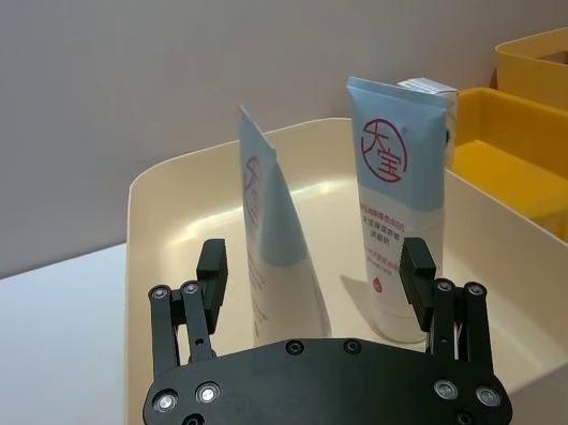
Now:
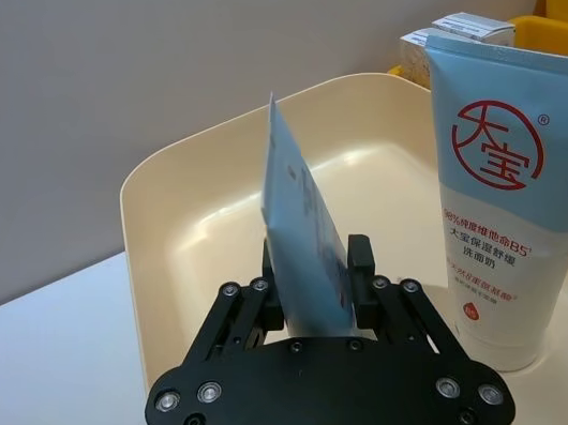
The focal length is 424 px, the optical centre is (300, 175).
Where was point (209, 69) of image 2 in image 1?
[213, 101]
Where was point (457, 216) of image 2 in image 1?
[366, 206]
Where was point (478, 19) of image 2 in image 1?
[433, 84]
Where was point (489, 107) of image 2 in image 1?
[378, 123]
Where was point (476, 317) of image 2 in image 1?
[380, 290]
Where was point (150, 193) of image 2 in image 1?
[154, 193]
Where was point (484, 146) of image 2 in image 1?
[379, 151]
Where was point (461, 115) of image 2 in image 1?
[365, 129]
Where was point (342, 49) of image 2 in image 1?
[322, 98]
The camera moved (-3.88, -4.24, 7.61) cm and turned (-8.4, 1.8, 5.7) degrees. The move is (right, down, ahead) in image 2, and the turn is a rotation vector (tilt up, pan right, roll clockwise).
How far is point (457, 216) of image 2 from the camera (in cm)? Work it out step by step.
In image 1: (366, 206)
Lens distortion: small
Corrected for the turn = (366, 206) rotated by (8.4, -1.8, -5.7) degrees = (352, 138)
Shift in x = 352 - 457 = -105 px
Pixels from centre = 352 - 300 = 52 px
Depth = (focal length * move right - pixels from centre * move ahead) / shift = (424 * (-3.88) - 52 * 7.61) / (-105) = (-1645.12 - 395.72) / (-105) = -2040.84 / (-105) = 19.4 cm
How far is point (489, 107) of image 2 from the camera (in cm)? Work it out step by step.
In image 1: (378, 123)
Lens distortion: small
Corrected for the turn = (378, 123) rotated by (8.4, -1.8, -5.7) degrees = (358, 52)
Shift in x = 358 - 489 = -131 px
Pixels from centre = 358 - 300 = 58 px
Depth = (focal length * move right - pixels from centre * move ahead) / shift = (424 * (-3.88) - 58 * 7.61) / (-131) = (-1645.12 - 441.38) / (-131) = -2086.5 / (-131) = 15.9 cm
